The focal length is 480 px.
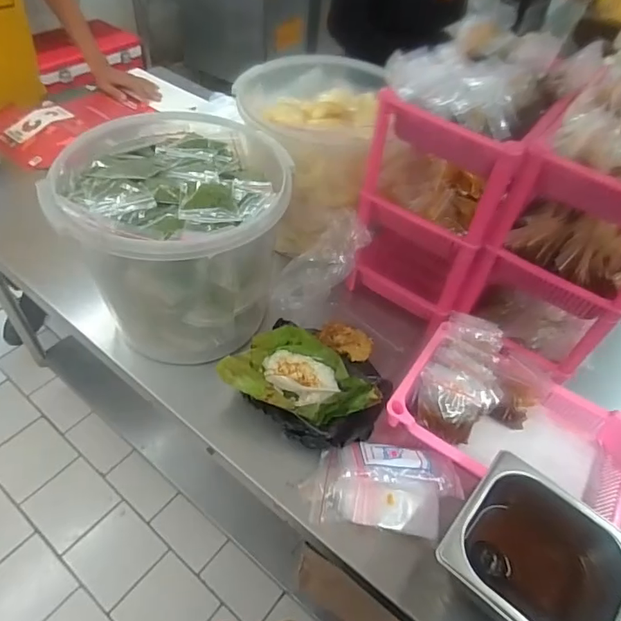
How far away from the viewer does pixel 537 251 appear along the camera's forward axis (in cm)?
60.7

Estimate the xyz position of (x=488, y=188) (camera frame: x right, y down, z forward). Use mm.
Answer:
(216, -148, 586)

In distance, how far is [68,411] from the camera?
1414mm

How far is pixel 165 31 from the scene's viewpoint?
7.674ft

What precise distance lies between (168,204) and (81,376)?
1013 millimetres

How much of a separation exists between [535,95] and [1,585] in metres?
1.50

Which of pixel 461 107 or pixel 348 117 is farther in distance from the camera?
pixel 348 117

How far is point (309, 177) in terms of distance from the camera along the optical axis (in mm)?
751

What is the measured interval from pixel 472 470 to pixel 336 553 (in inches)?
7.80

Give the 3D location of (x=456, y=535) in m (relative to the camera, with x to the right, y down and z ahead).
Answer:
(0.155, 0.237, 0.511)

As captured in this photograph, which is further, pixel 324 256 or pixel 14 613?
pixel 14 613

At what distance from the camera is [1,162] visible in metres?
0.98

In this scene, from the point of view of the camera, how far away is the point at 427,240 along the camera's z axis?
26.85 inches

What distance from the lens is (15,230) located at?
40.22 inches

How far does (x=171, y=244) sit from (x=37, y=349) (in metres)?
1.10

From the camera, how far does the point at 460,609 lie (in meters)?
0.56

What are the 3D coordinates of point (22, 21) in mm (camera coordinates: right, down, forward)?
(-614, -615, 1029)

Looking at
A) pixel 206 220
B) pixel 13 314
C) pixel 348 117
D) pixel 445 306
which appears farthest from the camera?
pixel 13 314

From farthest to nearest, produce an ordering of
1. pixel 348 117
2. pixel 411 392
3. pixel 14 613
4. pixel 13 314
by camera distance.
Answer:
pixel 13 314, pixel 14 613, pixel 348 117, pixel 411 392

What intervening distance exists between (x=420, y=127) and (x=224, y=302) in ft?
1.08

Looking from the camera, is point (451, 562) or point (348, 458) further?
point (348, 458)

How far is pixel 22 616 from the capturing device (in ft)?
3.75

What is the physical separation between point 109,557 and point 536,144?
1297mm
